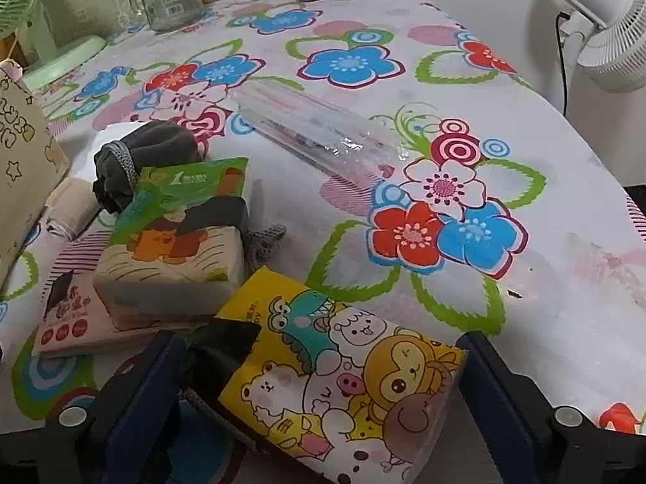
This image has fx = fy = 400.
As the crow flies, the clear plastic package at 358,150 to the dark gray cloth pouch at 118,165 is twelve centimetres.
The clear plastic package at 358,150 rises three centimetres from the tabletop.
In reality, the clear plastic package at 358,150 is three centimetres wide.
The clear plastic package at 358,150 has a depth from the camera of nineteen centimetres.
